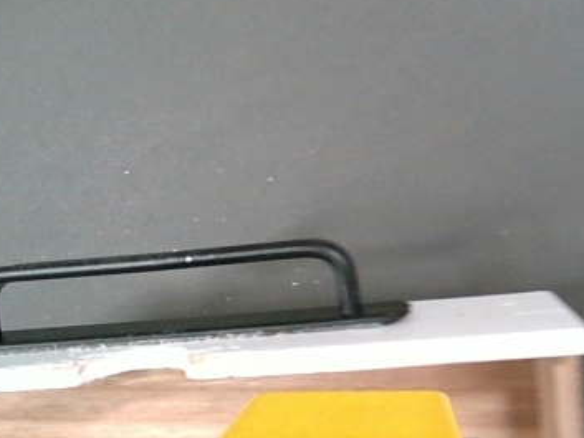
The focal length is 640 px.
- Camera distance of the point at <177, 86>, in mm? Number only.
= 419
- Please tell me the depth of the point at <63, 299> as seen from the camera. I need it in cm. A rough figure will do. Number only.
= 44
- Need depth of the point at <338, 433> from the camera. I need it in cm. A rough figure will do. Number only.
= 12
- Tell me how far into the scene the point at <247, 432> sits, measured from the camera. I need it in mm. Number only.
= 126
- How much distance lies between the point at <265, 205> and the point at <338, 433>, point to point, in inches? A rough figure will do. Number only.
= 12
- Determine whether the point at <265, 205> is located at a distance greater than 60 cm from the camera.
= No.
